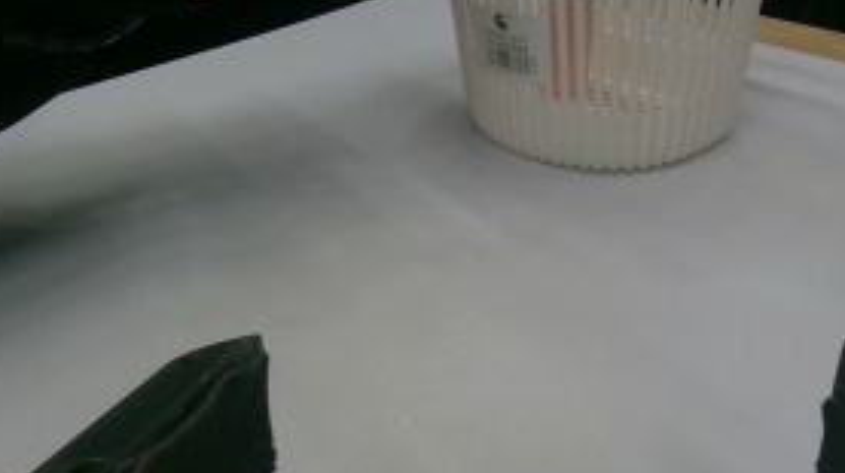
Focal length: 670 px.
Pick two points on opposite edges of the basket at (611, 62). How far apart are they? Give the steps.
Actual size ≈ 13.6 cm
Edge pixels: (462, 70), (745, 70)
Size in the image = 745 - 462 = 283 px
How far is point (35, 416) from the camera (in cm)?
23.8
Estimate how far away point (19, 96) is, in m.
0.280
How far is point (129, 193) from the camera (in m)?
0.361
